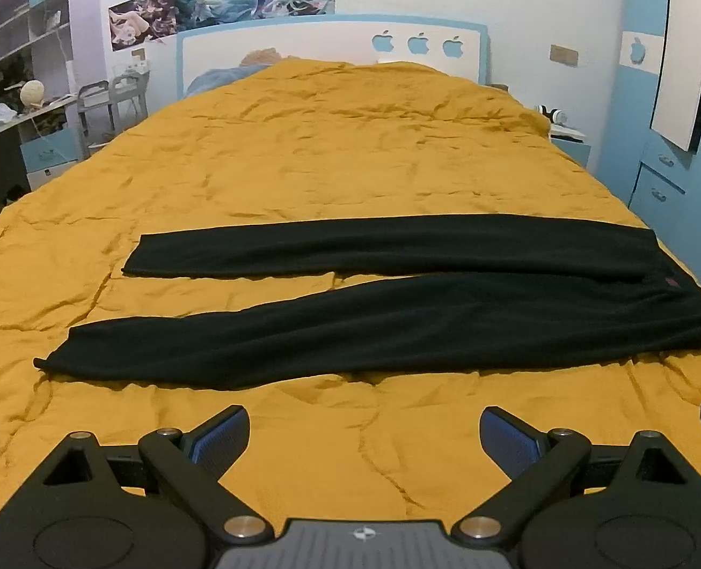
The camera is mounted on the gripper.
At what distance from the camera does the point at (529,219) appear? Answer: Approximately 62.3 centimetres.
From the camera, how far is the point at (325,4)? Answer: 161.9 centimetres or so.
The point at (292,119) is how far from the point at (88,539)? Answer: I get 134.3 centimetres.
Tell me which of the point at (403,346) and the point at (463,390) is more distant from the lens. Answer: The point at (403,346), I'd say.
What's the front-to-back distance from the point at (88,539) to the point at (292,119), relative to the camera? Answer: Roughly 119.6 centimetres farther from the camera.
I want to know how far the point at (139,110) is from the camera. Answer: Its depth is about 177.1 centimetres.
